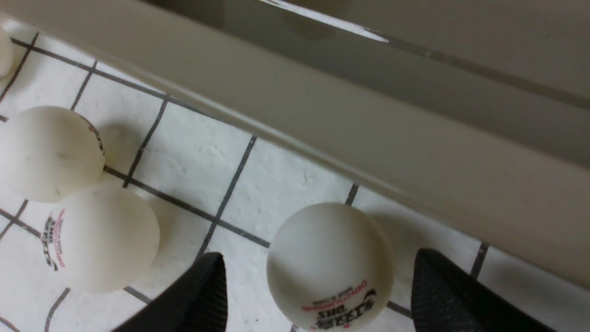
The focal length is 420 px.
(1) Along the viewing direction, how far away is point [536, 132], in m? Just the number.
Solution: 0.14
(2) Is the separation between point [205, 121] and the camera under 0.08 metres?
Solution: Nope.
